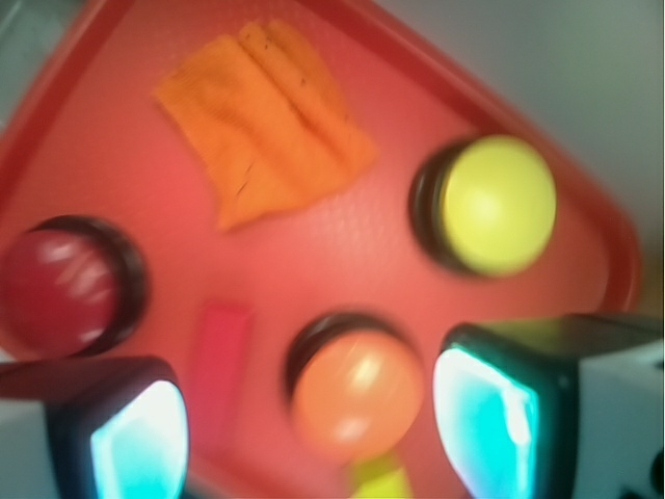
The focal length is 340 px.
Query: depth from camera for the spot at pixel (294, 216)
Measure in centimeters.
Result: 22.2
Query: Estimate the distance between the camera and the spot at pixel (275, 50). Measure in centimeters.
Result: 21.2
Query: In this picture, how far from the camera is the spot at pixel (425, 29), in centimeters?
Result: 22.2
Query: distance between the spot at pixel (493, 25) and the spot at pixel (425, 29), in centimeters?
Result: 5.3
Query: i need the depth for the spot at pixel (120, 336)
Measure in centimeters.
Result: 19.9
